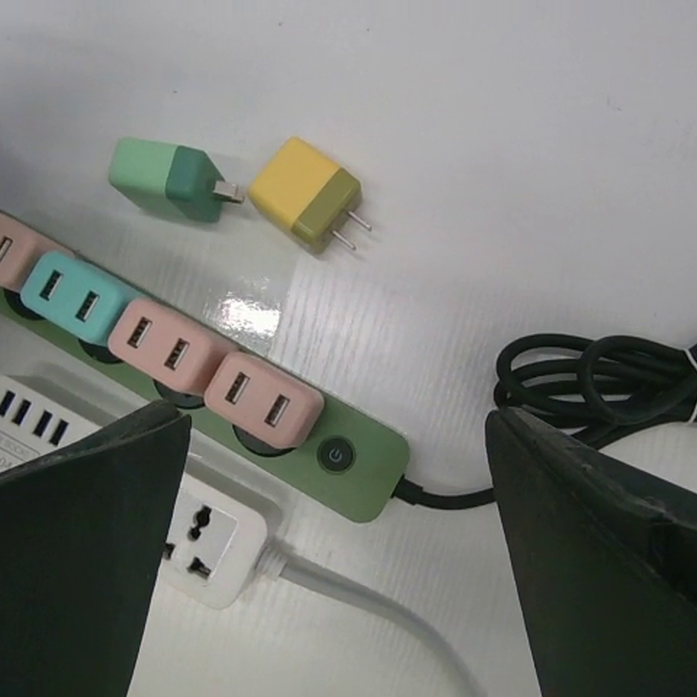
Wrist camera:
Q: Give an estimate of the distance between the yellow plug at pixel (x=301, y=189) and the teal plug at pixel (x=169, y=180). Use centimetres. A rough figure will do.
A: The actual distance between the yellow plug at pixel (x=301, y=189) and the teal plug at pixel (x=169, y=180) is close to 6 centimetres.
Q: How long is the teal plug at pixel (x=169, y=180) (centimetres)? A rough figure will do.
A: Along its longest axis, the teal plug at pixel (x=169, y=180) measures 6 centimetres.
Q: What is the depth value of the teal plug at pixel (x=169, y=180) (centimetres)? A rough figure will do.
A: From where the picture was taken, the teal plug at pixel (x=169, y=180) is about 27 centimetres away.
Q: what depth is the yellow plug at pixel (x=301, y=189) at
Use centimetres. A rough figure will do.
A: Relative to the camera, the yellow plug at pixel (x=301, y=189) sits at a depth of 28 centimetres.
